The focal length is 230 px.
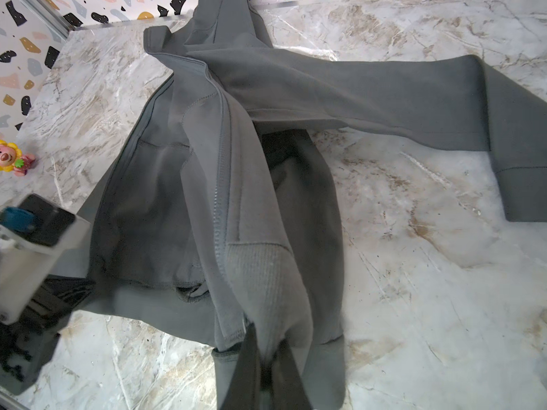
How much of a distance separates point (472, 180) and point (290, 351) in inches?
12.42

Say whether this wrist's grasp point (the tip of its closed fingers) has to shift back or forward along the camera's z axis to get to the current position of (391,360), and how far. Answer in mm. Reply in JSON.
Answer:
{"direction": "forward", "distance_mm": 153}

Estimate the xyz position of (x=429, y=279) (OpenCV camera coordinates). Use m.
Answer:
(0.172, 0.078, 0.262)

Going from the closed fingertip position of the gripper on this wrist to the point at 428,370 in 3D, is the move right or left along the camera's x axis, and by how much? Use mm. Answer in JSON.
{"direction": "right", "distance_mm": 161}

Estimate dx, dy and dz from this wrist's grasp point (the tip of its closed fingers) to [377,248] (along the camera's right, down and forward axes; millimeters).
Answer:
(129, 0, 187)

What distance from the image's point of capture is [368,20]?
1.268ft

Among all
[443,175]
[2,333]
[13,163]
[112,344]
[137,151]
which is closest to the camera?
[2,333]

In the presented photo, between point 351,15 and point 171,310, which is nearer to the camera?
point 171,310

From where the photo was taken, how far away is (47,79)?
550mm

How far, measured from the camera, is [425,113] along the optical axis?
309 millimetres

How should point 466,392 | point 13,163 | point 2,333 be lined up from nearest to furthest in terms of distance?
point 2,333 → point 466,392 → point 13,163

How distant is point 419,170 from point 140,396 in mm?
447

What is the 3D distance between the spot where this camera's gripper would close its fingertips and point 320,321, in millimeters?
167

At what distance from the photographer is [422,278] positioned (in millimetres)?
264

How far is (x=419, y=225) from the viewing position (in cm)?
27.9

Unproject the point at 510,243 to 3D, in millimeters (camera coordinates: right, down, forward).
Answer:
(253, 39, 256)

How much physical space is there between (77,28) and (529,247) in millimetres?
1008

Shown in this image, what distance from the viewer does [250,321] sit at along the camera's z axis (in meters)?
0.088

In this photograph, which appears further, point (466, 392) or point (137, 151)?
point (137, 151)

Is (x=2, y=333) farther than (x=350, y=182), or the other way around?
(x=350, y=182)

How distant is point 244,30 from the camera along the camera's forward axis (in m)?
0.415

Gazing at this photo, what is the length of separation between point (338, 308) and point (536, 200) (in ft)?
0.761

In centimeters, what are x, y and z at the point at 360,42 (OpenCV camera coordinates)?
(14.1, -24.8, 37.6)

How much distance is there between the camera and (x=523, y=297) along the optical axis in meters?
0.241

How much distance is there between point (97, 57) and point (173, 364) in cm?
64.3

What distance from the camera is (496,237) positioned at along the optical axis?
0.853 feet
